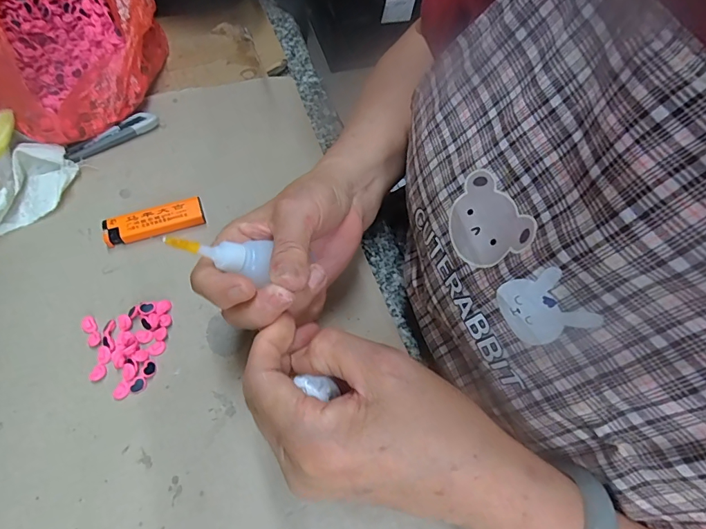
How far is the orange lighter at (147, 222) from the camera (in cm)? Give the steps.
Edge pixels: (103, 236), (203, 210)
Actual size ≈ 8.6 cm
Apparent size = √((203 − 103)² + (236 − 210)²) = 103 px
Focal length ≈ 410 px
Distance = focal length × actual size ÷ apparent size = 410 × 8.6 ÷ 103 = 34.2 cm
